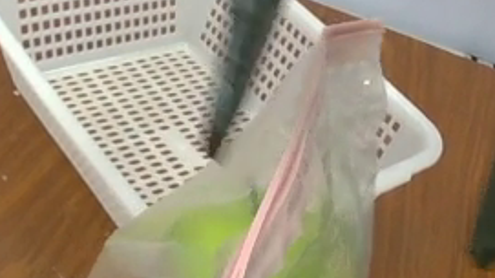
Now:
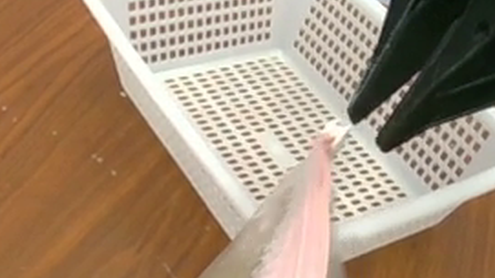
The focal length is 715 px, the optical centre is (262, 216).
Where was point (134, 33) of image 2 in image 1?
[25, 27]
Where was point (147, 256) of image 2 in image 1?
[40, 267]
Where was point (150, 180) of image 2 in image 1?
[45, 184]
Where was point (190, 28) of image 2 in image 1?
[88, 21]
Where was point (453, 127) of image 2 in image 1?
[364, 120]
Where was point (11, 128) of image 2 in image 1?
out of view
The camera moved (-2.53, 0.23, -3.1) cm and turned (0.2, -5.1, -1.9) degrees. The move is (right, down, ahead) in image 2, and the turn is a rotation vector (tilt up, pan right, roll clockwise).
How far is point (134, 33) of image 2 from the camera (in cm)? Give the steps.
Match in image 1: (25, 27)
Lens distortion: small
Corrected for the turn = (25, 27) rotated by (-0.2, 5.1, 1.9) degrees = (100, 28)
Shift in x = 100 − 134 = -34 px
Pixels from centre = 100 − 262 = -162 px
Depth = (focal length × move right − pixels from centre × move ahead) / shift = (715 × (-2.53) − (-162) × (-3.1)) / (-34) = (-1808.95 − 502.2) / (-34) = -2311.15 / (-34) = 68.0 cm
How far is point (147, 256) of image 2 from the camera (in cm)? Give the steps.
Match in image 1: (40, 267)
Lens distortion: small
Corrected for the turn = (40, 267) rotated by (-0.2, 5.1, 1.9) degrees = (106, 262)
Shift in x = 106 − 147 = -41 px
Pixels from centre = 106 − 262 = -156 px
Depth = (focal length × move right − pixels from centre × move ahead) / shift = (715 × (-2.53) − (-156) × (-3.1)) / (-41) = (-1808.95 − 483.6) / (-41) = -2292.55 / (-41) = 55.9 cm
